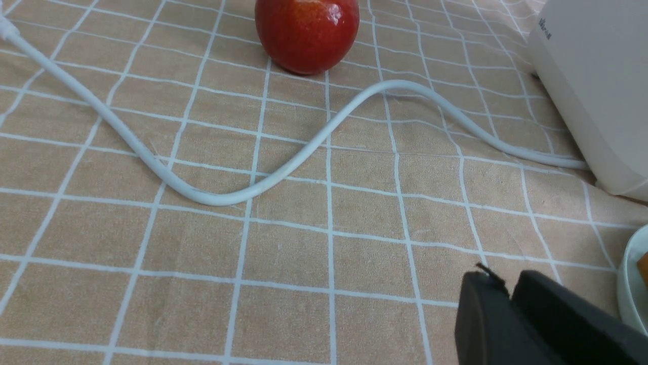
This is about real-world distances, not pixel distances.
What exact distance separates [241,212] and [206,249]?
3.0cm

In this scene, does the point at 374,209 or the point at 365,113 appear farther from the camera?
the point at 365,113

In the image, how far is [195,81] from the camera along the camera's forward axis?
1.029 ft

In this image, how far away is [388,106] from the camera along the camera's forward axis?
362mm

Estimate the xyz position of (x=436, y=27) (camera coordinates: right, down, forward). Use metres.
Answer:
(0.117, -0.174, 0.495)

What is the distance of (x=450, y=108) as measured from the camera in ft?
1.169

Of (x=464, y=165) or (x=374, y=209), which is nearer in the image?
(x=374, y=209)

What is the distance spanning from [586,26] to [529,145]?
115mm

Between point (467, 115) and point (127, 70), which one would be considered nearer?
point (127, 70)

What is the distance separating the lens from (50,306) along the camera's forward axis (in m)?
0.186

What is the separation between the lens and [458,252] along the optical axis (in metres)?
0.277

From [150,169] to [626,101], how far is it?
32.6 cm

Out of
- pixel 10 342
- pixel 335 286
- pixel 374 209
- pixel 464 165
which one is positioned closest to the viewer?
pixel 10 342

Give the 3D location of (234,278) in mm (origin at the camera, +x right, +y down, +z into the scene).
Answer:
(-44, 43, 219)

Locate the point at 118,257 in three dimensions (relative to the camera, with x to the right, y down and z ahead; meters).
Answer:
(-0.095, 0.031, 0.209)

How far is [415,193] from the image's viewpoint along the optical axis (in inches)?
11.87

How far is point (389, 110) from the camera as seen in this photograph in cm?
35.9

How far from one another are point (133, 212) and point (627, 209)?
333mm

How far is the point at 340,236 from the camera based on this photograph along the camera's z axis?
257mm

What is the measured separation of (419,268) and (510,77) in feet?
0.896

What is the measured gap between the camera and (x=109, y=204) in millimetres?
226

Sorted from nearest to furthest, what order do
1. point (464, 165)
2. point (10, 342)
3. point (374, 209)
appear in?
point (10, 342) < point (374, 209) < point (464, 165)

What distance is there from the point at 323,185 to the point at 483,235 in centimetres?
10.8
